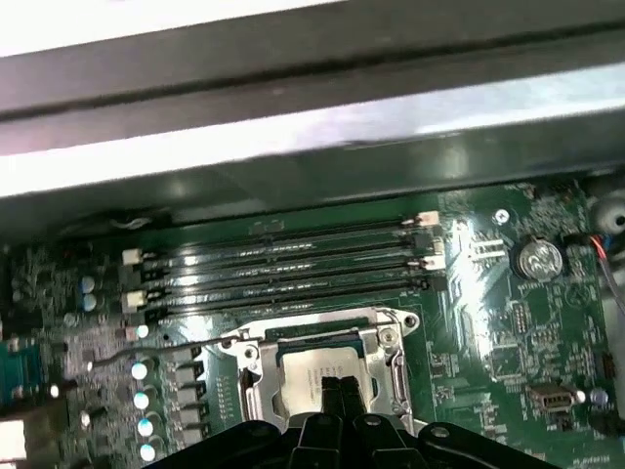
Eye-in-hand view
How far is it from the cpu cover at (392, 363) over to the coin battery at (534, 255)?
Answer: Straight line: 3.4 inches.
